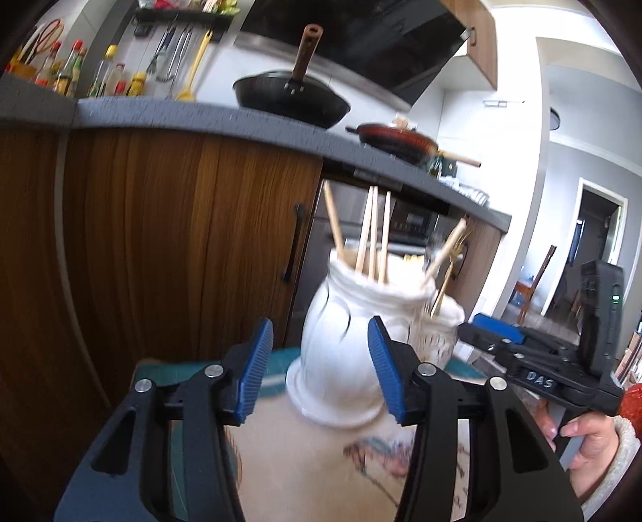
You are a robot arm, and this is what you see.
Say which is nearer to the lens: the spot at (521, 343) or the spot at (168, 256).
the spot at (521, 343)
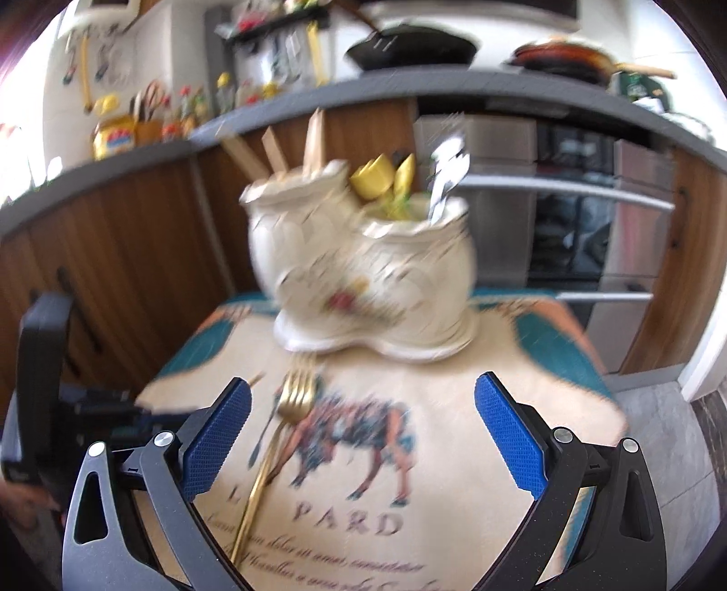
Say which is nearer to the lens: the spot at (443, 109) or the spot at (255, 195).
the spot at (255, 195)
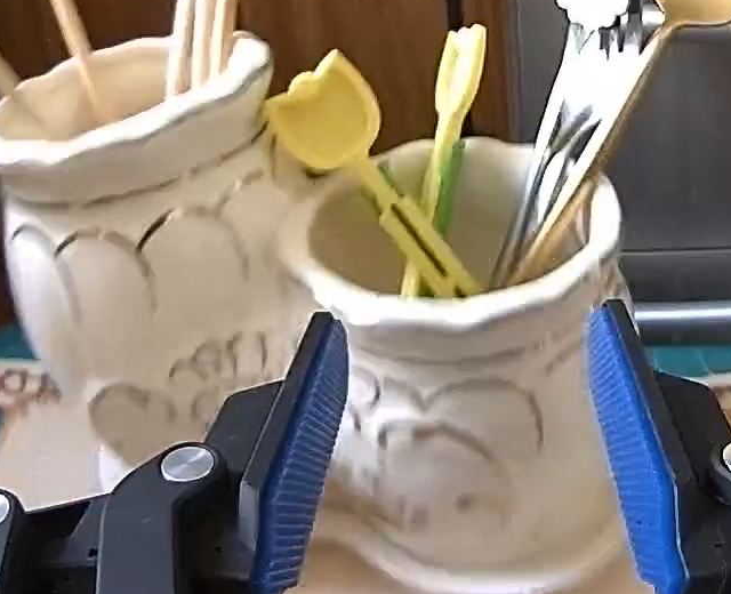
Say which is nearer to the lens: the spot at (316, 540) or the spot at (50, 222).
the spot at (50, 222)
